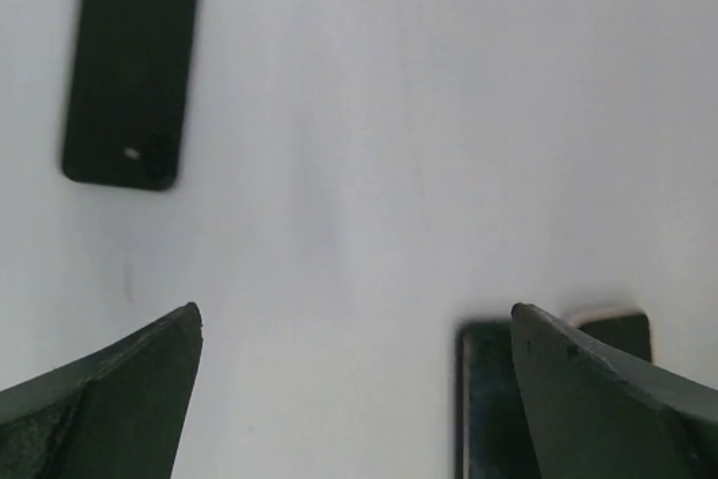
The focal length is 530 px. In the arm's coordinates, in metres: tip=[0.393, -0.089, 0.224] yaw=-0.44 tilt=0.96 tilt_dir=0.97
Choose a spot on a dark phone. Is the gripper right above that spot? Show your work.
Dark phone: pixel (135, 33)
Going straight down, the gripper lands at: (289, 302)
Error right in the picture ≈ -0.099 m
Error up in the picture ≈ 0.170 m
Picture right, in the arm's axes = (cos(yaw), sin(yaw)) = (cos(-0.44), sin(-0.44)) = (0.905, -0.426)
Picture up, in the arm's axes = (-sin(yaw), cos(yaw)) = (0.426, 0.905)
Move = error right · picture right + error up · picture up = -0.099 · (0.905, -0.426) + 0.170 · (0.426, 0.905) = (-0.017, 0.196) m
Target = tip + move = (0.393, -0.089) + (-0.017, 0.196) = (0.376, 0.107) m
Length of the move = √((-0.017)² + 0.196²) = 0.197 m
Lined up (within 0.02 m)? 0.197 ≥ 0.02, so no
